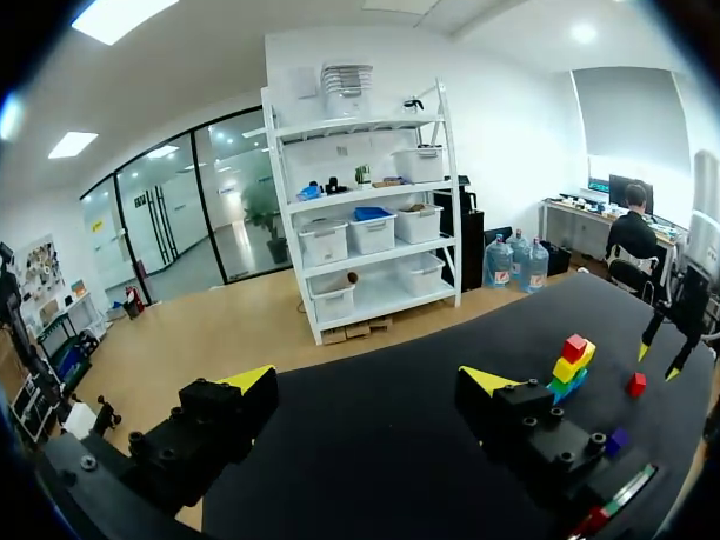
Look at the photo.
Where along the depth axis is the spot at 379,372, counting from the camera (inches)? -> about 17.5 inches
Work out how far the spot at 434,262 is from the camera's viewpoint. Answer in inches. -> about 72.5 inches
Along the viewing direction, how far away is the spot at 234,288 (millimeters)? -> about 2896 millimeters
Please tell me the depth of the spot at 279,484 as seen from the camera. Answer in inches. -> about 9.4 inches
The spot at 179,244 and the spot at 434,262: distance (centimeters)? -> about 315.8 centimeters
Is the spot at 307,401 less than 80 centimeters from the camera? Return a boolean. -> true
